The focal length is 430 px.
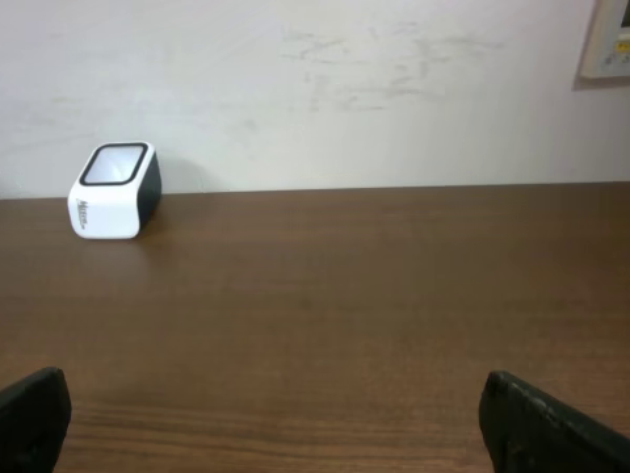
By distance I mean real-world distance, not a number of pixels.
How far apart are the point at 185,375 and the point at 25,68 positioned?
50.1 centimetres

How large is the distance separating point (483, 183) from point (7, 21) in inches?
26.81

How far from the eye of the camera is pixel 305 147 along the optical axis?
23.65 inches

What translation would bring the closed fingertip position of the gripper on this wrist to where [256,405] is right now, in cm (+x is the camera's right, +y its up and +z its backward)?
(-3.2, -8.4, -20.3)

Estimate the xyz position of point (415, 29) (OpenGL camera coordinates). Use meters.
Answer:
(0.121, 0.251, -0.528)

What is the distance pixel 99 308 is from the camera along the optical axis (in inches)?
15.54

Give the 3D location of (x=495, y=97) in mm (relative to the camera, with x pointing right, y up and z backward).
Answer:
(230, 178, -570)

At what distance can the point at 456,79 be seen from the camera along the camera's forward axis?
558mm

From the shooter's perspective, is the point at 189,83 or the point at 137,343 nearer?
the point at 137,343

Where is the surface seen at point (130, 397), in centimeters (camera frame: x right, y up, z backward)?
(-13.6, -11.9, -30.2)

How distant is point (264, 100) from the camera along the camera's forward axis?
568 millimetres

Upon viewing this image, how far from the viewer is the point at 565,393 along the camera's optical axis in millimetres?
308

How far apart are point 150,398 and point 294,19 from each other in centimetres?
45.3

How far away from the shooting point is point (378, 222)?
535mm

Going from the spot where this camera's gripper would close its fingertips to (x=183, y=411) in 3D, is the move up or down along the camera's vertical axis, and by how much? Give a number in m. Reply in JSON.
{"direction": "down", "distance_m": 0.089}

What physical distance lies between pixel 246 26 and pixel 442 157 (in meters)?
0.314

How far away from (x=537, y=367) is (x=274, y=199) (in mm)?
384

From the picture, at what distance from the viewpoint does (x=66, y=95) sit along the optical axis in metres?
0.561

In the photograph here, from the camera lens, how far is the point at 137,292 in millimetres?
415

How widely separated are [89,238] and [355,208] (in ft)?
1.131

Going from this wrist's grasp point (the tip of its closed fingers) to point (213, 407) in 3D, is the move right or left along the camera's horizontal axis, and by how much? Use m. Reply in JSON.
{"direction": "left", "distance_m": 0.062}

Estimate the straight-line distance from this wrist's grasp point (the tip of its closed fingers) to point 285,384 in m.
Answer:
0.232

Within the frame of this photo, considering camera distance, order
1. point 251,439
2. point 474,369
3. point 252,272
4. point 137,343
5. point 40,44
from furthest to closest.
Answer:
point 40,44, point 252,272, point 137,343, point 474,369, point 251,439

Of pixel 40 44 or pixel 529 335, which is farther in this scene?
pixel 40 44

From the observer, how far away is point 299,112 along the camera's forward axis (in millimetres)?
576

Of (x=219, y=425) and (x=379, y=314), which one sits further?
(x=379, y=314)

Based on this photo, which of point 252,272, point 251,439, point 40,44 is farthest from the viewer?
point 40,44
